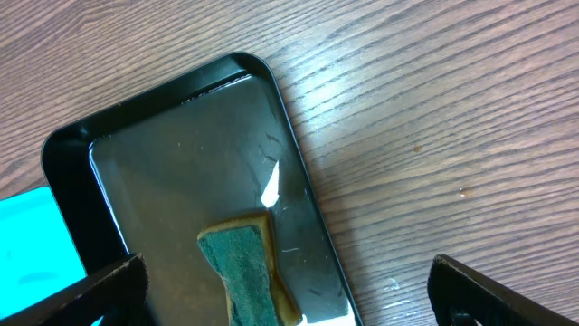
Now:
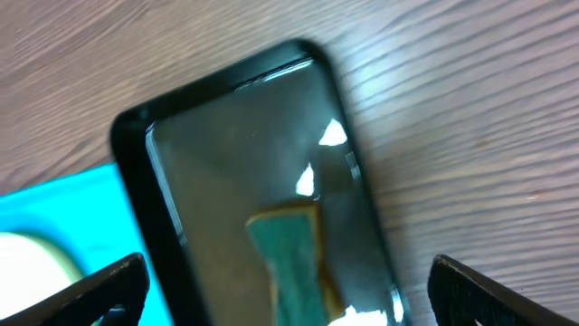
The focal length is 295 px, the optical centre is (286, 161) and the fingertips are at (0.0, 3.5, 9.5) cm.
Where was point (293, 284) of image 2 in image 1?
[246, 295]
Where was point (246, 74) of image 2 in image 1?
[191, 87]
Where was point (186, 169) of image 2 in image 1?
[133, 186]
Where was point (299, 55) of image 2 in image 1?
[243, 68]
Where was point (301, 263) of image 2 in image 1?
[253, 274]
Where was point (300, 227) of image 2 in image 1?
[251, 238]
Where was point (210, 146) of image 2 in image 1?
[158, 161]
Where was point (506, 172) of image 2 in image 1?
[438, 173]
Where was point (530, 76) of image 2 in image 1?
[453, 85]
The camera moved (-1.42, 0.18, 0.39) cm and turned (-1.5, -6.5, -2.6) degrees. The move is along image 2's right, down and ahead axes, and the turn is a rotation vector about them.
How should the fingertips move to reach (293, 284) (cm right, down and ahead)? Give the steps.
In image 1: (246, 295)
Lens distortion: small
With the camera's turn undone = (246, 295) rotated by (1.5, 6.5, 2.6) degrees = (274, 283)
Parallax in x = 274 − 293 = -19 px
Pixels from centre = 274 − 286 = -12 px
Depth = (focal length × move right − pixels from centre × move ahead) / parallax = (295 × (-1.42) − (-12) × 0.39) / (-19) = (-418.9 − (-4.68)) / (-19) = -414.22 / (-19) = 21.8 cm
Right of the camera = (x − centre x) × depth / focal length = (293 − 286) × 21.8 / 295 = 0.5 cm
Down from the camera = (y − centre y) × depth / focal length = (284 − 161) × 21.8 / 295 = 9.1 cm
Offset = (right, down, depth) − fingertips = (0.5, 9.1, 21.8) − (0.0, 3.5, 9.5) = (0.5, 5.6, 12.3) cm
Is that point where the fingertips would close? no
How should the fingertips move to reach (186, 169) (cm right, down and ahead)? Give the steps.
In image 1: (133, 186)
Lens distortion: small, but the parallax is too slight for a reliable depth
Depth ≈ 25.6 cm
Right of the camera = (x − centre x) × depth / focal length = (186 − 286) × 25.6 / 295 = -8.7 cm
Down from the camera = (y − centre y) × depth / focal length = (169 − 161) × 25.6 / 295 = 0.7 cm
Offset = (right, down, depth) − fingertips = (-8.7, 0.7, 25.6) − (0.0, 3.5, 9.5) = (-8.7, -2.8, 16.1) cm
Is that point where the fingertips would close? no
